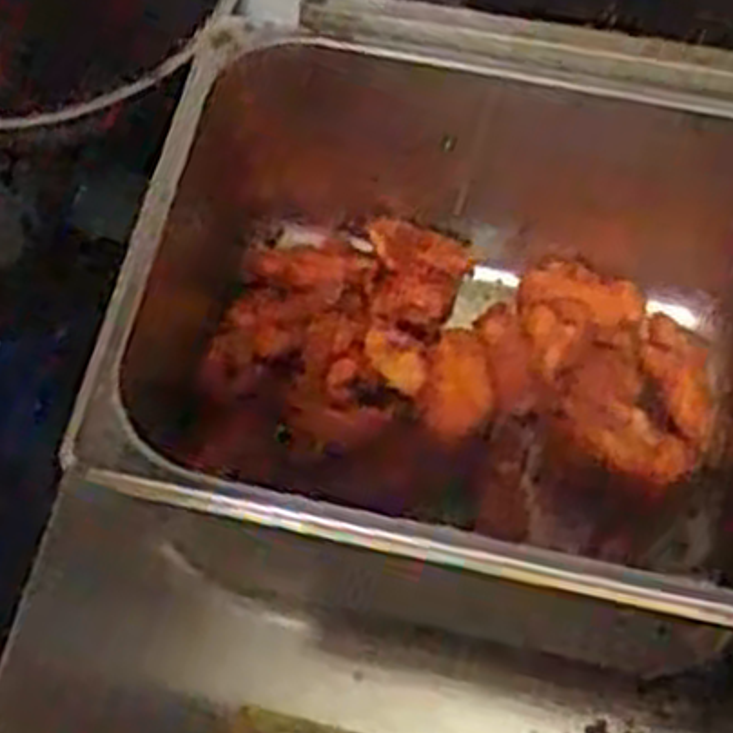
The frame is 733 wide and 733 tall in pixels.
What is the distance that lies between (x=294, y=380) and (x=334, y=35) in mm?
179

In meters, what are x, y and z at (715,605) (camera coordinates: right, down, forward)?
(0.133, 0.090, 0.575)

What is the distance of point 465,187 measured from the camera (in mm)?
761

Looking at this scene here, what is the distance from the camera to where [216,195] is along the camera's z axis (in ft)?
2.608

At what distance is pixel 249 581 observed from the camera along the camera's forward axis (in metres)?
0.711

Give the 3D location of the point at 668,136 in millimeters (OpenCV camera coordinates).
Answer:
(147, -112, 699)

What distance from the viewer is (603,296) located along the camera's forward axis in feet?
2.583

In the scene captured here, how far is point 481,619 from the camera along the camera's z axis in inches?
27.12

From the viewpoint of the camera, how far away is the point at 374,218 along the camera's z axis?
78.5 centimetres

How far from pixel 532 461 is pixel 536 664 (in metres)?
0.096

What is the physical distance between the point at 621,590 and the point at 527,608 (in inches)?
4.24

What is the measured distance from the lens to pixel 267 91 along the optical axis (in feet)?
2.464

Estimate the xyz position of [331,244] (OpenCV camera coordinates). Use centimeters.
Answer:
(-2.0, -6.8, 79.4)

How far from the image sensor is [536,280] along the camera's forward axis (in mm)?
790

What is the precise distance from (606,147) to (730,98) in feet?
0.208

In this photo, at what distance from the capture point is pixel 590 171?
723 millimetres
